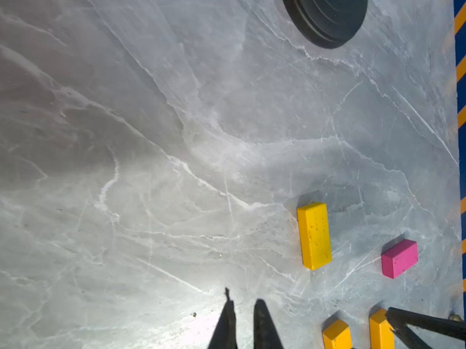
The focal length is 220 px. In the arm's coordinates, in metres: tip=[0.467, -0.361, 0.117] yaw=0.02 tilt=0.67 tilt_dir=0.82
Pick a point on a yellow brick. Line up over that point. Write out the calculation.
Yellow brick: pixel (382, 336)
Where the gripper would land: (189, 252)
Offset right in the image ≈ 0.247 m
Offset up in the image ≈ -0.135 m
Image right, in the arm's axes = (cos(yaw), sin(yaw)) = (cos(0.02), sin(0.02)) = (1.000, 0.020)
Image up, in the arm's axes = (-sin(yaw), cos(yaw)) = (-0.020, 1.000)
Move = offset right × image right + offset up × image up = 0.247 × (1.000, 0.020) + (-0.135) × (-0.020, 1.000) = (0.250, -0.130) m
New position = tip + move = (0.467, -0.361) + (0.250, -0.130) = (0.717, -0.491) m
Distance to move = √(0.250² + (-0.130)²) = 0.282 m
Lined up before the move (within 0.02 m)? 0.282 ≥ 0.02, so no
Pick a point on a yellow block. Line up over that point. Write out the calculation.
Yellow block: pixel (311, 213)
Where the gripper would land: (189, 252)
Offset right in the image ≈ 0.118 m
Offset up in the image ≈ 0.024 m
Image right, in the arm's axes = (cos(yaw), sin(yaw)) = (cos(0.02), sin(0.02)) = (1.000, 0.020)
Image up, in the arm's axes = (-sin(yaw), cos(yaw)) = (-0.020, 1.000)
Move = offset right × image right + offset up × image up = 0.118 × (1.000, 0.020) + 0.024 × (-0.020, 1.000) = (0.118, 0.026) m
New position = tip + move = (0.467, -0.361) + (0.118, 0.026) = (0.585, -0.335) m
Distance to move = √(0.118² + 0.026²) = 0.121 m
Lined up before the move (within 0.02 m)? 0.121 ≥ 0.02, so no
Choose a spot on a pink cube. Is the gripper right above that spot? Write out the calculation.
Pink cube: pixel (400, 258)
Where the gripper would land: (189, 252)
Offset right in the image ≈ 0.279 m
Offset up in the image ≈ -0.043 m
Image right, in the arm's axes = (cos(yaw), sin(yaw)) = (cos(0.02), sin(0.02)) = (1.000, 0.020)
Image up, in the arm's axes = (-sin(yaw), cos(yaw)) = (-0.020, 1.000)
Move = offset right × image right + offset up × image up = 0.279 × (1.000, 0.020) + (-0.043) × (-0.020, 1.000) = (0.280, -0.037) m
New position = tip + move = (0.467, -0.361) + (0.280, -0.037) = (0.747, -0.398) m
Distance to move = √(0.280² + (-0.037)²) = 0.282 m
Lined up (within 0.02 m)? 0.282 ≥ 0.02, so no
